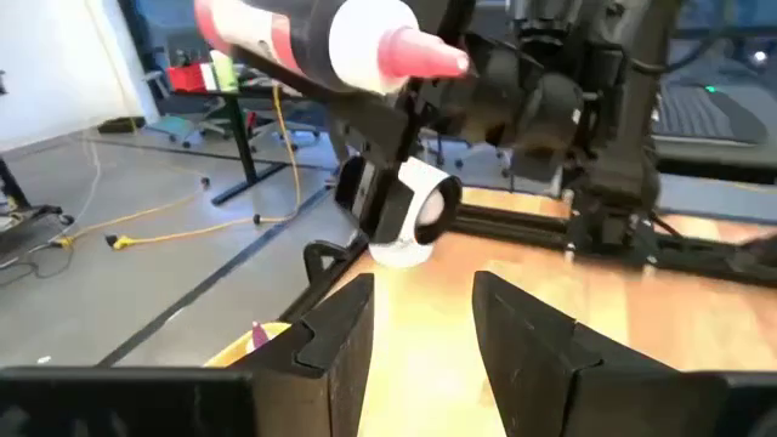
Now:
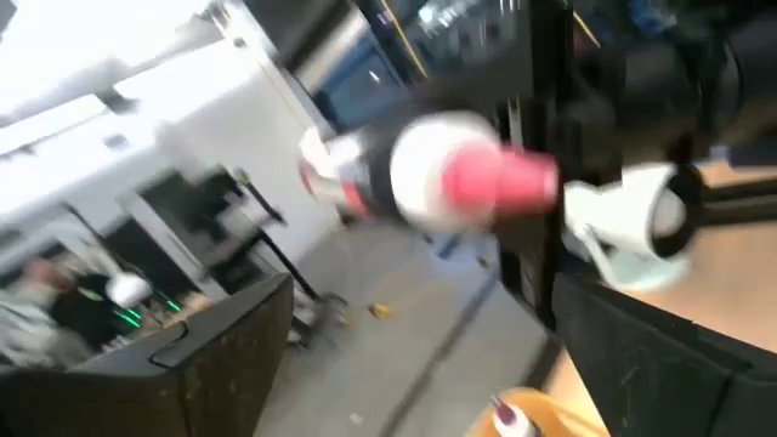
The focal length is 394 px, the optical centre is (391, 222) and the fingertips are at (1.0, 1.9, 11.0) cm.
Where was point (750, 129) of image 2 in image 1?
[527, 145]
